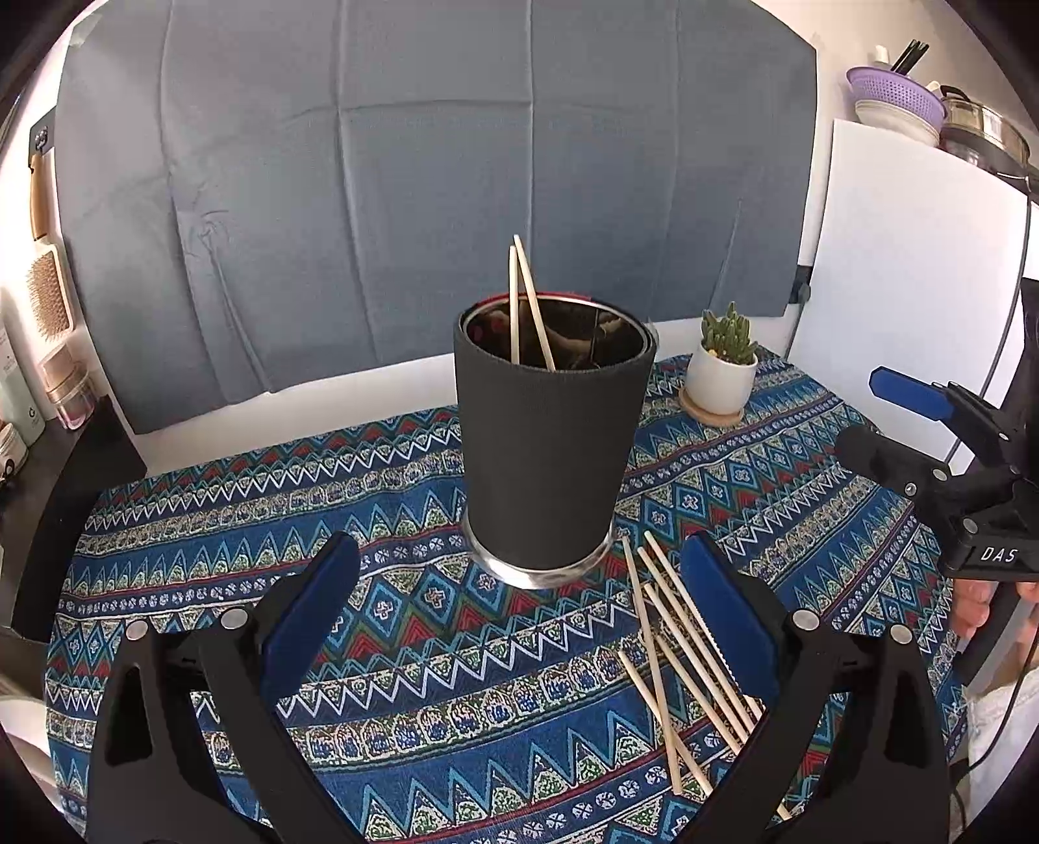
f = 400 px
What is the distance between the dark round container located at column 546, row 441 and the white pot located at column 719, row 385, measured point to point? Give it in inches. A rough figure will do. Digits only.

11

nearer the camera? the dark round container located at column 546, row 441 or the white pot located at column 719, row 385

dark round container

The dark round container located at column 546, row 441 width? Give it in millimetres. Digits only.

93

